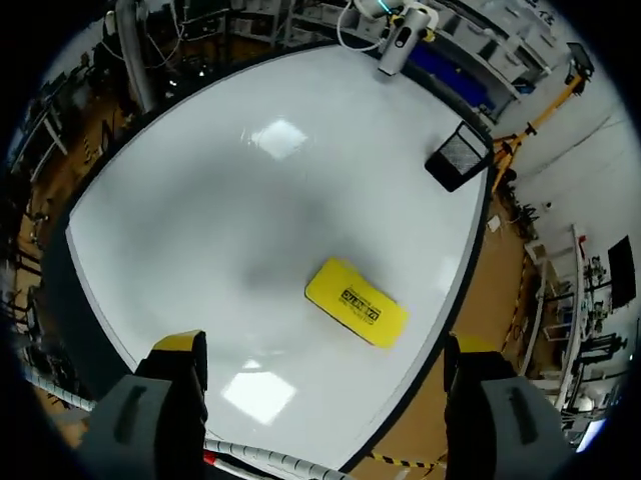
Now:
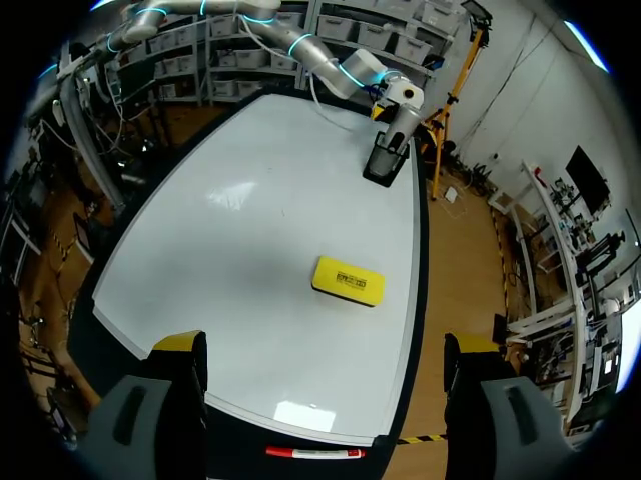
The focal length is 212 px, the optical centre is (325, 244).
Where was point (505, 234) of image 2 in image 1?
[528, 285]
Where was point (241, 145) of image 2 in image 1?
[289, 83]
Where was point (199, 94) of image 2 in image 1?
[275, 36]
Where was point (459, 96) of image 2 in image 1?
[538, 130]
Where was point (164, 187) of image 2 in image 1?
[182, 109]
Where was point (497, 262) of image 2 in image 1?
[510, 309]
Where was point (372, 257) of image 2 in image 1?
[401, 278]
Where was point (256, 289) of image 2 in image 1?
[233, 269]
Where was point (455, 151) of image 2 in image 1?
[513, 182]
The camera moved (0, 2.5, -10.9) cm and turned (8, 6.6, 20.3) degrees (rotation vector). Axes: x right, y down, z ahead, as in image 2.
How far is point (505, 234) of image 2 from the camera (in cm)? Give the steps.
In image 1: (528, 285)
Lens distortion: too large to triangulate
Depth ≈ 173.2 cm
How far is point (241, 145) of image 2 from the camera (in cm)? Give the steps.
In image 1: (289, 83)
Lens distortion: too large to triangulate
Depth ≈ 46.5 cm
